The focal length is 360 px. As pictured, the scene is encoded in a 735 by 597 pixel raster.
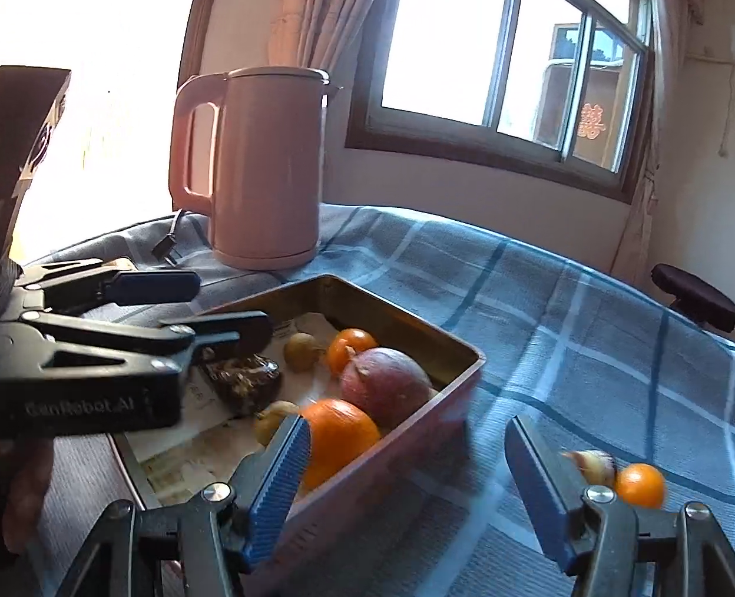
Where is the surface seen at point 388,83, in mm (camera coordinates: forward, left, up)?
(1127, -57, 770)

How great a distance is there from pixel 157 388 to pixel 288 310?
0.638 feet

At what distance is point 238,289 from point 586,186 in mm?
1895

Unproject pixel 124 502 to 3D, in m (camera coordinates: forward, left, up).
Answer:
(0.066, 0.064, -0.049)

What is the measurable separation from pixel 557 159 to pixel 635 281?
1024 mm

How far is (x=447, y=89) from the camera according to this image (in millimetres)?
1220

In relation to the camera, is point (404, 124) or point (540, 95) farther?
point (540, 95)

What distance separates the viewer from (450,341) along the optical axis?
22.4cm

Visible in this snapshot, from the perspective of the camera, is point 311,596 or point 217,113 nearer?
point 311,596

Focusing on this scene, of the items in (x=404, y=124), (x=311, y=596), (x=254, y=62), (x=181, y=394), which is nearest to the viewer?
(x=181, y=394)

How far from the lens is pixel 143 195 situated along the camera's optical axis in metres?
0.950

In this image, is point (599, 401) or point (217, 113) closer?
point (599, 401)

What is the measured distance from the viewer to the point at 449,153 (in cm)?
125.2

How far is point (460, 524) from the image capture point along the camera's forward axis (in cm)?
14.9

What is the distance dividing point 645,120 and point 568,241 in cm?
101.1

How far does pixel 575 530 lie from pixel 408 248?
0.378 metres

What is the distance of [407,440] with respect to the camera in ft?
0.509

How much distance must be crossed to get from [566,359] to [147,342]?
12.13 inches

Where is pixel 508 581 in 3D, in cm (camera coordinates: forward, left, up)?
(11.9, -6.2, -13.0)

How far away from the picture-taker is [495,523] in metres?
0.149

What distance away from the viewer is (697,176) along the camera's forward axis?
1485mm

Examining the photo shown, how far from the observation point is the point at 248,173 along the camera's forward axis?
36.6 centimetres

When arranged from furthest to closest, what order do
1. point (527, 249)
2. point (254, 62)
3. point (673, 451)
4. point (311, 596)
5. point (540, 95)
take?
point (540, 95)
point (254, 62)
point (527, 249)
point (673, 451)
point (311, 596)
